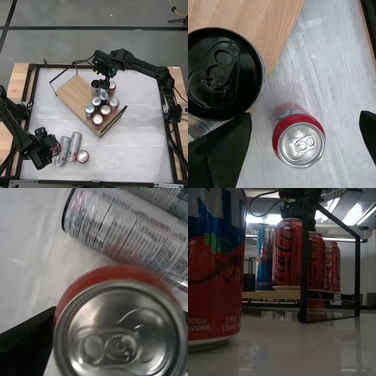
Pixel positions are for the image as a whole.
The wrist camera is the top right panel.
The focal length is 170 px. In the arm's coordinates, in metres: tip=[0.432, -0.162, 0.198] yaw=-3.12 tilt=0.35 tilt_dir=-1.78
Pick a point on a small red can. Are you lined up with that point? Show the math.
Small red can: at (298, 138)
Going straight down, the gripper lands at: (286, 101)
Offset right in the picture ≈ 0.006 m
Offset up in the picture ≈ -0.033 m
Picture right, in the arm's axes = (cos(yaw), sin(yaw)) = (cos(-3.12), sin(-3.12)) = (-1.000, -0.022)
Picture up, in the arm's axes = (-sin(yaw), cos(yaw)) = (0.022, -1.000)
Move = offset right × picture right + offset up × picture up = 0.006 × (-1.000, -0.022) + (-0.033) × (0.022, -1.000) = (-0.007, 0.033) m
Goal = tip + move = (0.432, -0.162) + (-0.007, 0.033) = (0.425, -0.129) m
Distance to move = √((-0.007)² + 0.033²) = 0.034 m
Lined up (within 0.02 m)? 0.034 ≥ 0.02, so no
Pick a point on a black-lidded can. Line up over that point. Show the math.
Black-lidded can: at (214, 73)
Going straight down, the gripper lands at: (286, 101)
Offset right in the picture ≈ -0.056 m
Offset up in the picture ≈ 0.031 m
Picture right, in the arm's axes = (cos(yaw), sin(yaw)) = (cos(-3.12), sin(-3.12)) = (-1.000, -0.022)
Picture up, in the arm's axes = (-sin(yaw), cos(yaw)) = (0.022, -1.000)
Move = offset right × picture right + offset up × picture up = -0.056 × (-1.000, -0.022) + 0.031 × (0.022, -1.000) = (0.057, -0.030) m
Goal = tip + move = (0.432, -0.162) + (0.057, -0.030) = (0.489, -0.192) m
Distance to move = √(0.057² + (-0.030)²) = 0.064 m
Lined up before the move (within 0.02 m)? 0.064 ≥ 0.02, so no
